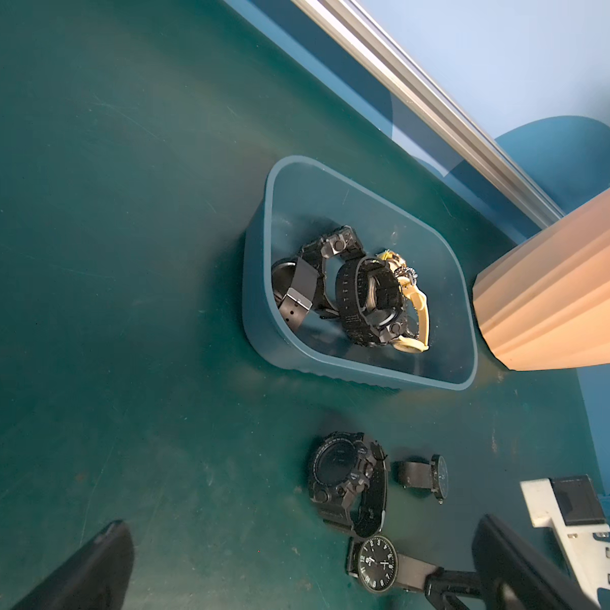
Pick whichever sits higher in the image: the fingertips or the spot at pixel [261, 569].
the fingertips
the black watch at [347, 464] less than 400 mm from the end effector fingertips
yes
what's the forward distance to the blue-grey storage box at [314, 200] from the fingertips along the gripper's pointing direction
~253 mm
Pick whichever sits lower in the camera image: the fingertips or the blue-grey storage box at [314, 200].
the fingertips
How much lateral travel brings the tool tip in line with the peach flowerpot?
299 mm to the right
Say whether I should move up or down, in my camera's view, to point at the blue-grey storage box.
up
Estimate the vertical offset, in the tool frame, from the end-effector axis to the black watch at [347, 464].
109 mm down
